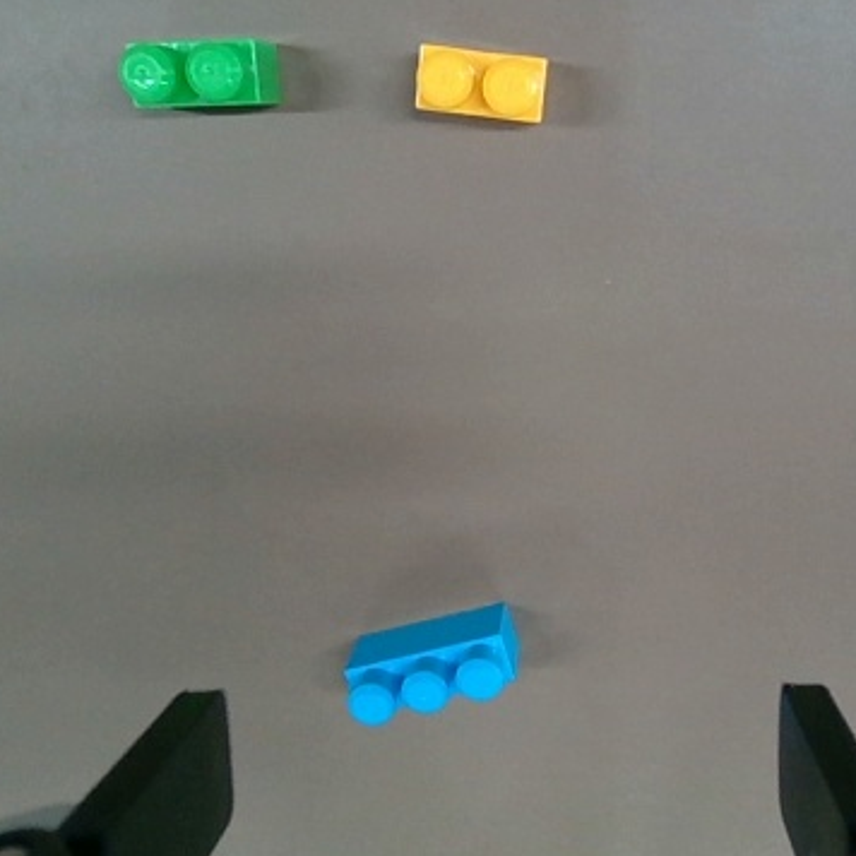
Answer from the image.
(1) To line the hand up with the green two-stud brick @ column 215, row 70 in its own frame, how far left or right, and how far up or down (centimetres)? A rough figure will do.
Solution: 16 centimeters left and 17 centimeters up.
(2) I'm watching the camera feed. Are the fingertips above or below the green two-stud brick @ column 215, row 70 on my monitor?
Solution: Below.
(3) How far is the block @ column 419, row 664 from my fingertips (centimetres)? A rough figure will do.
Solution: Approximately 40 centimeters.
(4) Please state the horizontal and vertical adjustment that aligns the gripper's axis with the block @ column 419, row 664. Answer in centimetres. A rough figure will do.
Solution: 8 centimeters left and 15 centimeters down.
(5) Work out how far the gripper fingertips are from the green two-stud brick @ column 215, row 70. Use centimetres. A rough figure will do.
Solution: Approximately 37 centimeters.
